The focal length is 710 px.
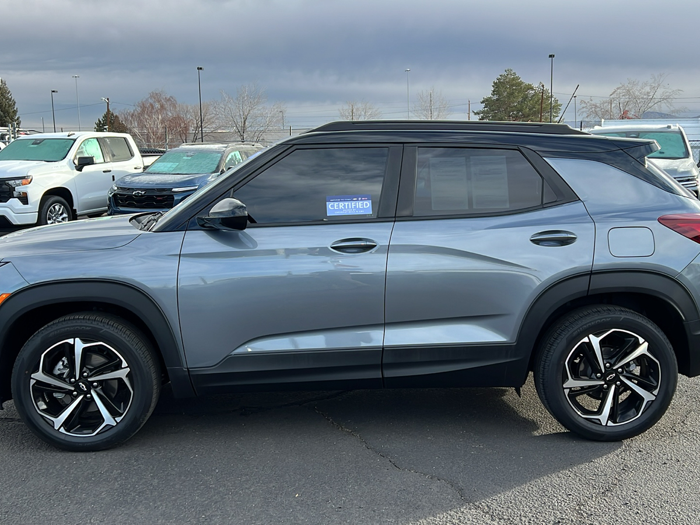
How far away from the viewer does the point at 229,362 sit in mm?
3848

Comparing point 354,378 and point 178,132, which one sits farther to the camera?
point 178,132

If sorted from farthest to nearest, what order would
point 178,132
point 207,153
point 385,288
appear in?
point 178,132, point 207,153, point 385,288

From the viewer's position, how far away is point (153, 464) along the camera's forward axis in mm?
3789

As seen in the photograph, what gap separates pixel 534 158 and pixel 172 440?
2.64 meters

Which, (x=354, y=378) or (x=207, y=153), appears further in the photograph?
(x=207, y=153)

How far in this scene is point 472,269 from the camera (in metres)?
3.82

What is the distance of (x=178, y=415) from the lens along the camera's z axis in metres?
4.49

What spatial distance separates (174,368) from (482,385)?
5.64 feet

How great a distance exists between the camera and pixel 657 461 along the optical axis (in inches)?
149

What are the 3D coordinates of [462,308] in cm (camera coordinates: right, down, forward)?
(61, 25, 384)

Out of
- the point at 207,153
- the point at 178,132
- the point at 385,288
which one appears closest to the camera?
the point at 385,288

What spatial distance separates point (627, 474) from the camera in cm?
364

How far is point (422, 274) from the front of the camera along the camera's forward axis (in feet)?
12.5

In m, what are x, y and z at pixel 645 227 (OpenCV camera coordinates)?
(1.63, -0.19, 3.93)

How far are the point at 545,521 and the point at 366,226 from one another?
1.72 meters

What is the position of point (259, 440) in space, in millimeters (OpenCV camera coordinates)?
(-523, 1027, 4083)

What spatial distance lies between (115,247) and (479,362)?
2.11 m

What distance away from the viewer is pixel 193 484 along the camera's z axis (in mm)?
3556

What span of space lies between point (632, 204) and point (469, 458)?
1674 millimetres

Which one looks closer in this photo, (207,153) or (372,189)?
(372,189)

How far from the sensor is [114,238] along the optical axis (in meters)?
3.97

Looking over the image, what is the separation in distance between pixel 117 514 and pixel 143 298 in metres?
1.11
